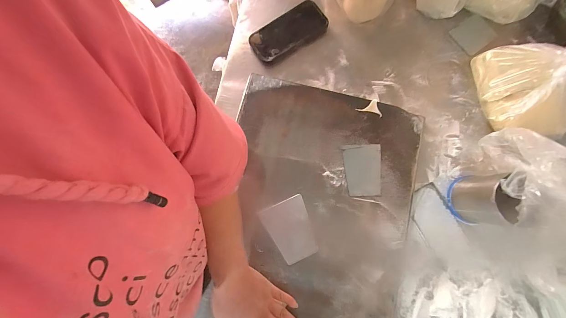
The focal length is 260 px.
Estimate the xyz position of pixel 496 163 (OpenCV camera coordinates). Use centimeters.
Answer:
(40.0, 0.8, 48.6)

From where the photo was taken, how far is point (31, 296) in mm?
122

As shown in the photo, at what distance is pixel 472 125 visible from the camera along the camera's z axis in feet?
1.74

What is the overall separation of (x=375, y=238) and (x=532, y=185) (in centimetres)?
23.4

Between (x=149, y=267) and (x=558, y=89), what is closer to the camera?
(x=149, y=267)

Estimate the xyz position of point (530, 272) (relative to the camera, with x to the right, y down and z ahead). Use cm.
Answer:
(45.7, 20.9, 47.7)

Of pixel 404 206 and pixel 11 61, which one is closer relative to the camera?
pixel 11 61

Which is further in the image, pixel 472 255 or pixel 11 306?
pixel 472 255

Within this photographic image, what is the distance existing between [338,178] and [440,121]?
0.25 metres

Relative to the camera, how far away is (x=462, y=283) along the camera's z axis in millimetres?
476

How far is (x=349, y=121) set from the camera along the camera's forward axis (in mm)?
515

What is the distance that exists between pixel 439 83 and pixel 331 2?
0.30 meters

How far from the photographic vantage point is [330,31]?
23.16 inches

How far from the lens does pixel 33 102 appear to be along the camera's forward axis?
0.405 ft

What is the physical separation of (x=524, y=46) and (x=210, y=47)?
137.1cm

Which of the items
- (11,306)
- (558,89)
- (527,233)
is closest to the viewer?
(11,306)

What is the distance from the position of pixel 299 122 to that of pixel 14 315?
0.45m

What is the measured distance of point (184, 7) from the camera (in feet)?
4.96

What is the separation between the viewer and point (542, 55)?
1.473ft

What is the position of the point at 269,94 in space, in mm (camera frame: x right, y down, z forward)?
(-27, -132, 528)

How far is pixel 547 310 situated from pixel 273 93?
0.65m

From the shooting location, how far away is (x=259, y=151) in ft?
1.66

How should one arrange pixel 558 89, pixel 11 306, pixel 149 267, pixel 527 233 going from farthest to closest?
pixel 527 233
pixel 558 89
pixel 149 267
pixel 11 306
